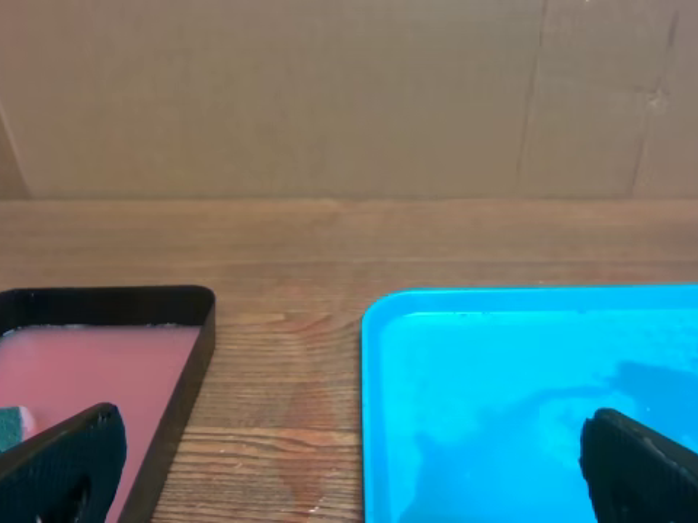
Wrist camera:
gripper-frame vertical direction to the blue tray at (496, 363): Down.
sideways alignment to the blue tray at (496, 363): Right: 10 cm.
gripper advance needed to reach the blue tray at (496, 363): 20 cm.
